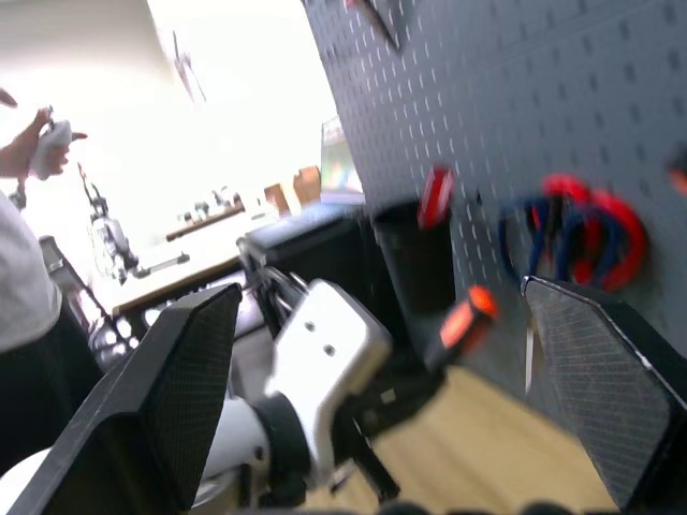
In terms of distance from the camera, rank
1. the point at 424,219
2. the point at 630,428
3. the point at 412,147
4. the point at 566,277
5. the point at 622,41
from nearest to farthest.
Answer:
1. the point at 630,428
2. the point at 622,41
3. the point at 566,277
4. the point at 424,219
5. the point at 412,147

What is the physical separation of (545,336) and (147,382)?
0.283ft

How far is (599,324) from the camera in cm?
7.7

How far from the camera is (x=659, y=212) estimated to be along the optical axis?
0.256 m

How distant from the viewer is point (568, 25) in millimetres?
261

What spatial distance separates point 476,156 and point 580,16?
0.152 metres

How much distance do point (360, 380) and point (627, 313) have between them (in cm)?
14.3

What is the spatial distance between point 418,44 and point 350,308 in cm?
32.4

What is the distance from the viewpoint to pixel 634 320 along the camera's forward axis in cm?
7.6

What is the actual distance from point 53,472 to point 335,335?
0.513ft

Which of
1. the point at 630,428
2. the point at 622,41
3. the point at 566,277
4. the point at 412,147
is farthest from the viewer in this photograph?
the point at 412,147

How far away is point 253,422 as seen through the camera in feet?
0.735

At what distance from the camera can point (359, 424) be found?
0.792 ft

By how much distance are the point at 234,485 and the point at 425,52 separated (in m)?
0.398

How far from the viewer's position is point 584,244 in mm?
296

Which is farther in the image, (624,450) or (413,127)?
(413,127)

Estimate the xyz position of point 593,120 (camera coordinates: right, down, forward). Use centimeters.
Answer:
(16.6, -9.2, 27.2)

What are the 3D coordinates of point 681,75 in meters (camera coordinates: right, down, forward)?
(0.180, -0.098, 0.218)

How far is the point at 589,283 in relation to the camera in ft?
0.995

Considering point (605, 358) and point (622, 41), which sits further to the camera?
point (622, 41)

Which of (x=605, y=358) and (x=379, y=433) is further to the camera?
(x=379, y=433)

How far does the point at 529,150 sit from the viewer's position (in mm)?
331

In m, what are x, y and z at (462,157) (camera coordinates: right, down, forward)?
(0.121, -0.102, 0.414)
